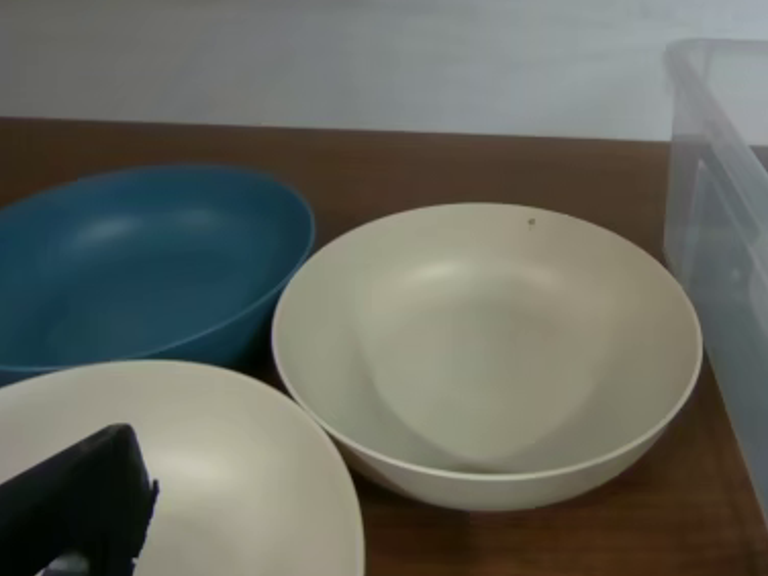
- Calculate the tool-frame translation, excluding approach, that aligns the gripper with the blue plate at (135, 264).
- left: 8.6 inches; down: 5.5 inches
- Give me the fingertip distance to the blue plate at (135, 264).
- 15.6 inches
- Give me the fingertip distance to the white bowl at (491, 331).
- 11.0 inches
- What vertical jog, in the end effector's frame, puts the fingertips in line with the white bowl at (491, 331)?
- down: 5.8 inches
